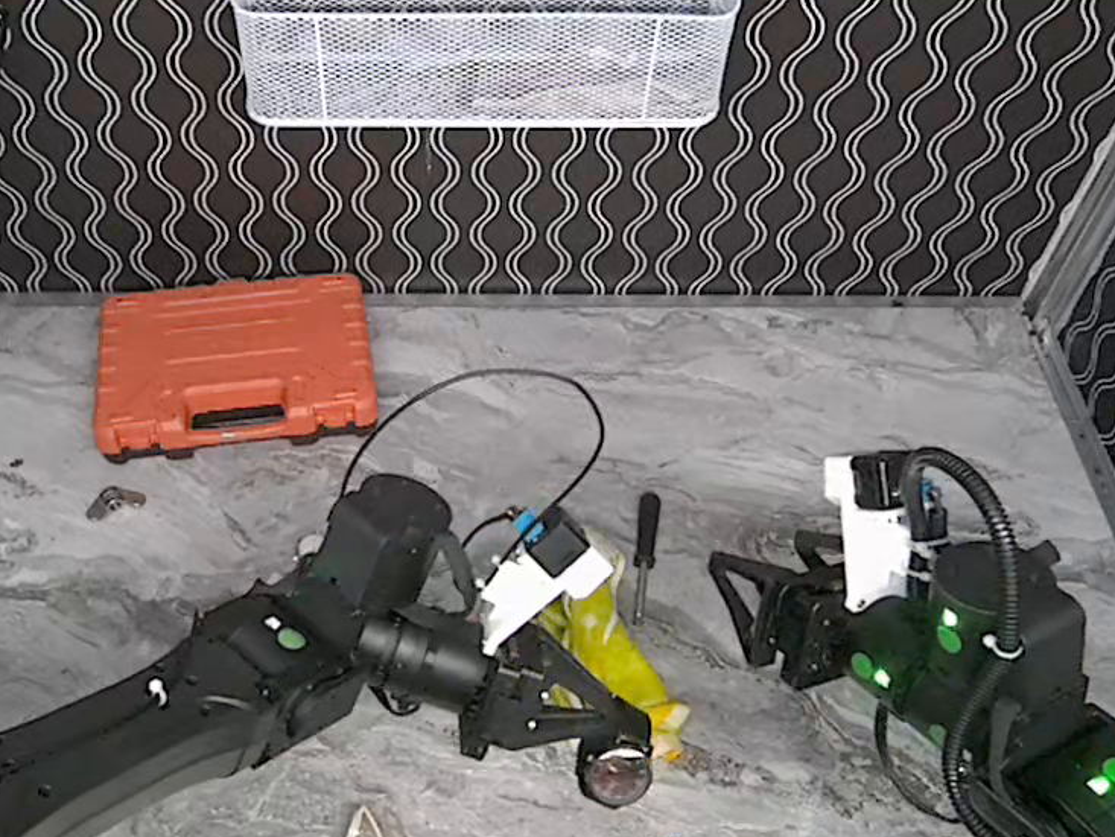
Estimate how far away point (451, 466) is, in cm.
109.5
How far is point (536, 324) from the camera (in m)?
1.22
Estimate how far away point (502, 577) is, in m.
0.68
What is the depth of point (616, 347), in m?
1.20
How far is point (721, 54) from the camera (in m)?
0.92
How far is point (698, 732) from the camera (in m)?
0.93
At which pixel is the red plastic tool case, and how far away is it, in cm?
(286, 361), 112.7 cm
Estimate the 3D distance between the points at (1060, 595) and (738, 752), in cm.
41.6
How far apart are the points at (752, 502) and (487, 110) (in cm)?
44.6
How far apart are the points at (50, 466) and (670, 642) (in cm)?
60.4
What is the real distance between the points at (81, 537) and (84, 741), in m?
0.56
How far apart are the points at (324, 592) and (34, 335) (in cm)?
69.8
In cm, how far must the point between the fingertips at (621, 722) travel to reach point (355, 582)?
20.7
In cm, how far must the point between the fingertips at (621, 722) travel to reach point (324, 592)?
21.3
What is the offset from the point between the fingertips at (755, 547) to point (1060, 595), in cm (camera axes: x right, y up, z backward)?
9.2, -0.1, 21.0
